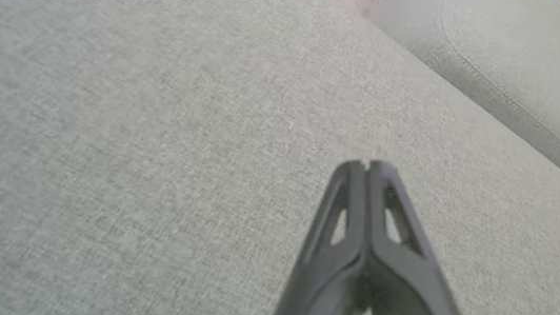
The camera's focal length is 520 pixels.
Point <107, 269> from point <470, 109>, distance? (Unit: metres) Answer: I get 0.325 metres.
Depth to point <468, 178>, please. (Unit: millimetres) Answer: Point <468, 178> sits about 307 millimetres away.
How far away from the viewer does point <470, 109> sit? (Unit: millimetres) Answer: About 405 millimetres from the camera.
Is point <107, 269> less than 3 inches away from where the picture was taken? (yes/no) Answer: no
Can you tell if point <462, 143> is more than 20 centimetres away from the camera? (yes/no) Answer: yes
